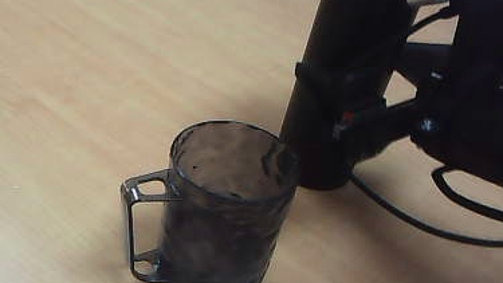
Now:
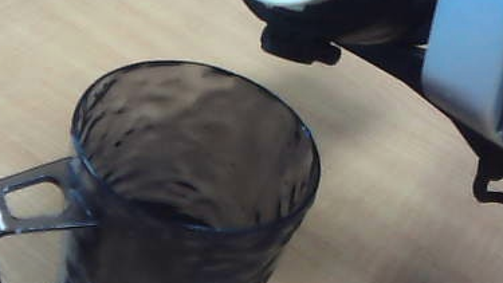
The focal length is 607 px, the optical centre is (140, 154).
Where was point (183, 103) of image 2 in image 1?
[231, 145]
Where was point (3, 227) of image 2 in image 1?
[136, 198]
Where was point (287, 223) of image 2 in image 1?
[277, 200]
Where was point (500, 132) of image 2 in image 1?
moved
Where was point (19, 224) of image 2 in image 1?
[144, 197]
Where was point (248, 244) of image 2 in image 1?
[256, 210]
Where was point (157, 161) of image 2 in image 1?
[217, 179]
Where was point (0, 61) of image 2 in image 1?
[121, 122]
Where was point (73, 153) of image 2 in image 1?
[170, 165]
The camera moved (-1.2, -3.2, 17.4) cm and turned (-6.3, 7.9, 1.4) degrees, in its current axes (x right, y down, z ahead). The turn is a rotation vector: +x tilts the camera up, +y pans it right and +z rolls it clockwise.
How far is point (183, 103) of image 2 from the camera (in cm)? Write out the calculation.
Match in image 1: (231, 145)
Lens distortion: small
Corrected for the turn = (231, 145) rotated by (6.3, -7.9, -1.4) degrees = (146, 77)
Parallax in x = 146 − 183 = -37 px
Pixels from centre = 146 − 140 = 6 px
Depth = (focal length × move right − pixels from centre × move ahead) ÷ parallax = (607 × (-1.2) − 6 × 17.4) ÷ (-37) = (-728.4 − 104.4) ÷ (-37) = -832.8 ÷ (-37) = 22.5 cm
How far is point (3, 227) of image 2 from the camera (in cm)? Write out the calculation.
Match in image 1: (136, 198)
Lens distortion: small
Corrected for the turn = (136, 198) rotated by (6.3, -7.9, -1.4) degrees = (52, 132)
Parallax in y = 132 − 227 = -95 px
Pixels from centre = 132 − 154 = -22 px
Depth = (focal length × move down − pixels from centre × move ahead) ÷ parallax = (607 × (-3.2) − (-22) × 17.4) ÷ (-95) = (-1942.4 − (-382.8)) ÷ (-95) = -1559.6 ÷ (-95) = 16.4 cm
